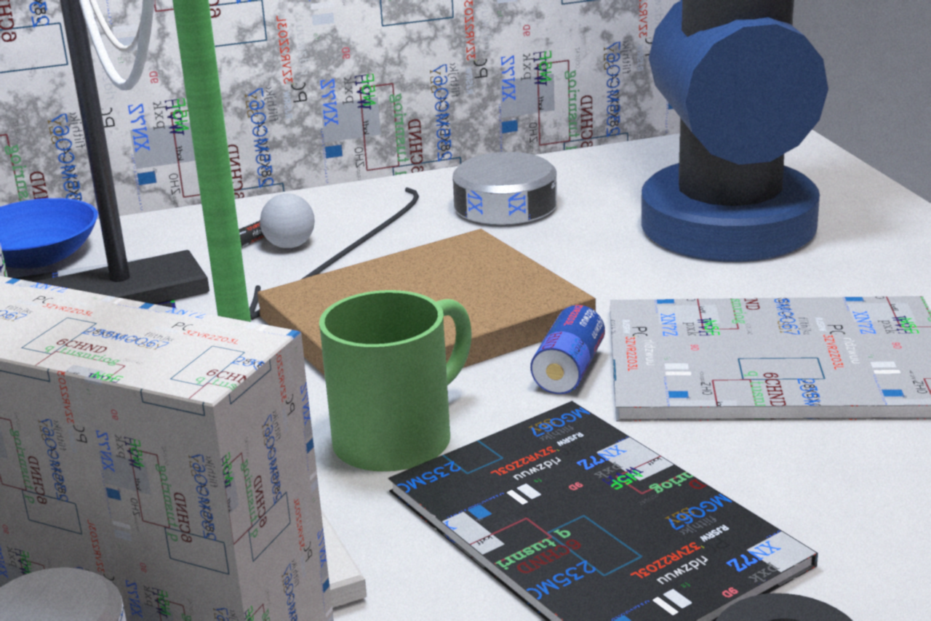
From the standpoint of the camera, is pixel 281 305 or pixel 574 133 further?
pixel 574 133

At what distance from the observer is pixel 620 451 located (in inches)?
31.03

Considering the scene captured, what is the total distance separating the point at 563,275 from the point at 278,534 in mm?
519

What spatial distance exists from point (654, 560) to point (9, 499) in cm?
31.7

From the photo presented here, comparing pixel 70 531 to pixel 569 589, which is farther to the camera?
pixel 569 589

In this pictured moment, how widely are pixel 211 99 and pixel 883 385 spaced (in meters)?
0.46

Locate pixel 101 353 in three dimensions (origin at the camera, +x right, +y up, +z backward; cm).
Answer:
(-13.6, -1.6, -51.8)

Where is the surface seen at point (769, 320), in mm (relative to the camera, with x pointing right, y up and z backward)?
(202, -7, -920)

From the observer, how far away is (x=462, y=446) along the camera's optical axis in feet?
2.63

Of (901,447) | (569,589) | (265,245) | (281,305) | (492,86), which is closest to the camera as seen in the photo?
(569,589)

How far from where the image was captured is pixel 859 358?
0.87 meters

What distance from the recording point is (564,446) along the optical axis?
796 mm

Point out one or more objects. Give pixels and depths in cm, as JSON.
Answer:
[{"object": "bowl", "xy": [44, 230], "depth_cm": 112.4}]

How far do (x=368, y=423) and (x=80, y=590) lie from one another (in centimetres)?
30.3

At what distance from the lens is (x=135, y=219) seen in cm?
115.8

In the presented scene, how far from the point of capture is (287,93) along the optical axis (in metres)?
1.30

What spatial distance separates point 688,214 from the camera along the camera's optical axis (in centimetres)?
102.4

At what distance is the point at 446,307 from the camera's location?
0.83 metres
